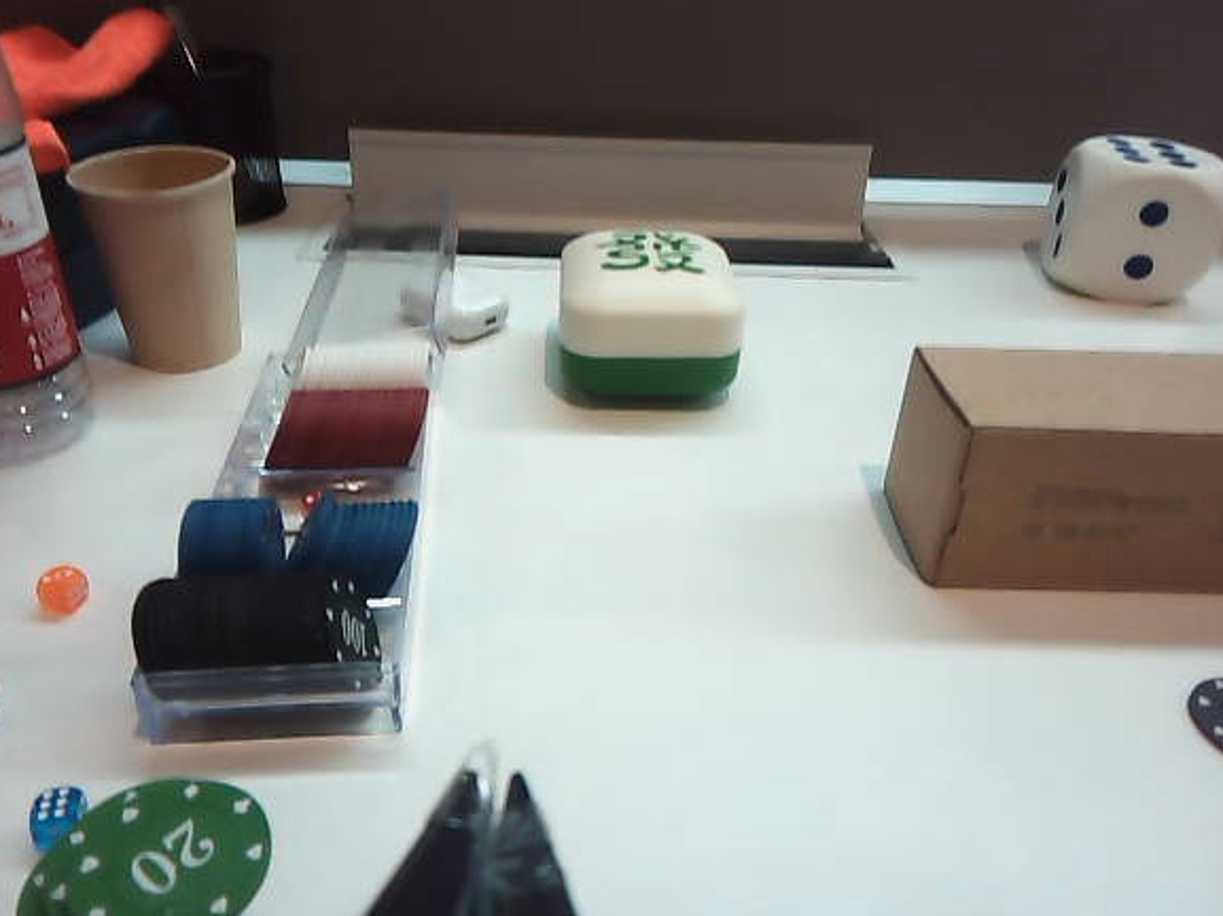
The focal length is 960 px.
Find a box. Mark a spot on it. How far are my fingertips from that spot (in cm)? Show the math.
Where the fingertips would meet: at (487, 812), depth ≈ 9.5 cm
Box: at (1046, 467), depth ≈ 32.9 cm
Forward = object depth − fingertip depth = 32.9 − 9.5 = 23.4 cm
Right of the fingertips ≈ 16.7 cm
Down from the fingertips ≈ -2.4 cm
Distance = √(forward² + right² + down²) = √(23.4² + 16.7² + (-2.4)²) = 28.8 cm
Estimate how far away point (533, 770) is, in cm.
28.0
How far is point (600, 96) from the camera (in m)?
0.70
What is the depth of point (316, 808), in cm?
26.8
